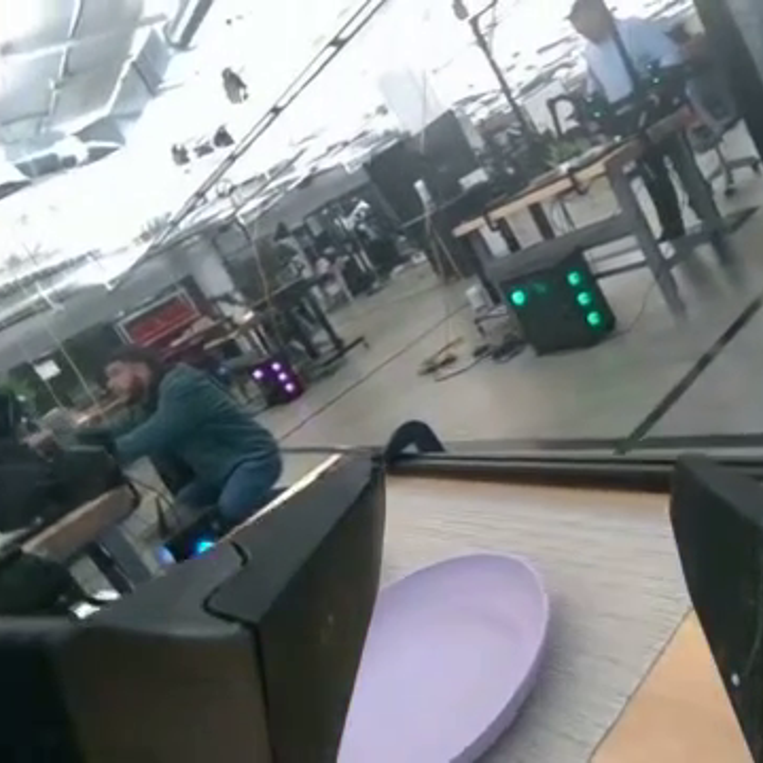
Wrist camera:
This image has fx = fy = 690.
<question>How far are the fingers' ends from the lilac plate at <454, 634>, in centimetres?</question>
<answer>37.2cm</answer>
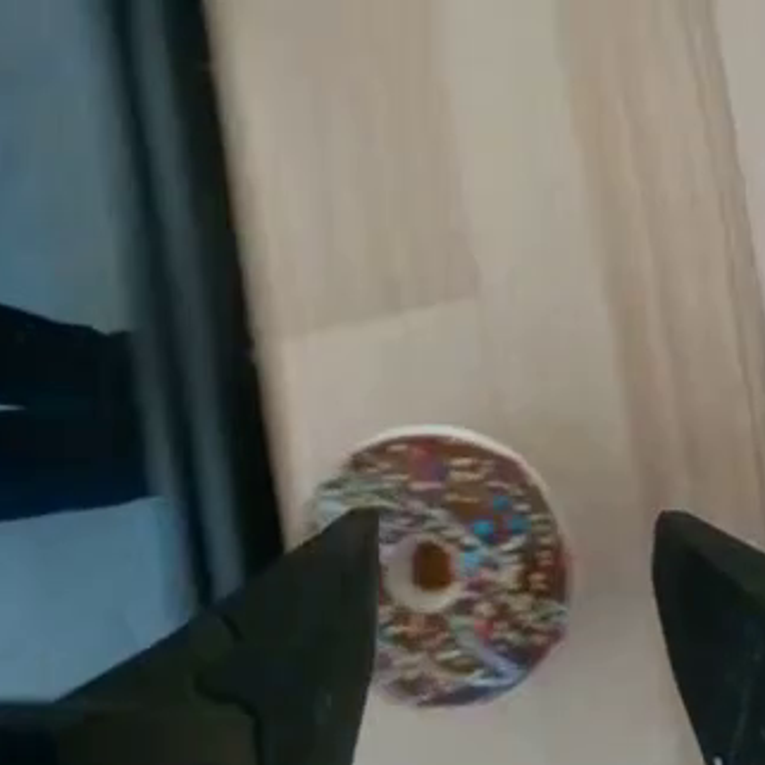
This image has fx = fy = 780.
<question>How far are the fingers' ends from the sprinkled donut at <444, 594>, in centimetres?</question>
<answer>2.4cm</answer>
